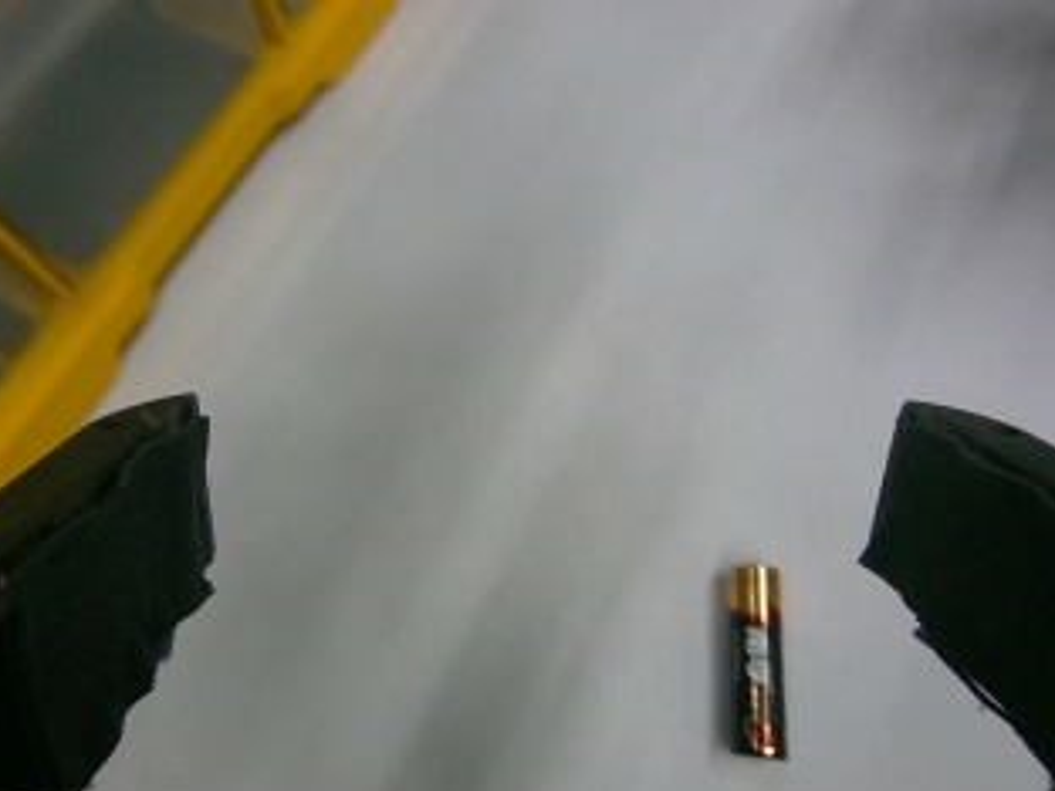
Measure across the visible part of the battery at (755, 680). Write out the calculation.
True size ≈ 4.8 cm
Edges: (751, 562), (759, 755)
Size in pixels = √((759 − 751)² + (755 − 562)²) = 193 px
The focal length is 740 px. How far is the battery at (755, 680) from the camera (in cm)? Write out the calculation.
Distance from the camera = focal length × true size ÷ size in pixels = 740 × 4.8 ÷ 193 = 18.4 cm
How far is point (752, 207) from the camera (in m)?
0.259
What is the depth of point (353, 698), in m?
0.204
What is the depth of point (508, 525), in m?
0.220
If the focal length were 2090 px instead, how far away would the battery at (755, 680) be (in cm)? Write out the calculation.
Distance from the camera = focal length × true size ÷ size in pixels = 2090 × 4.8 ÷ 193 = 52.0 cm
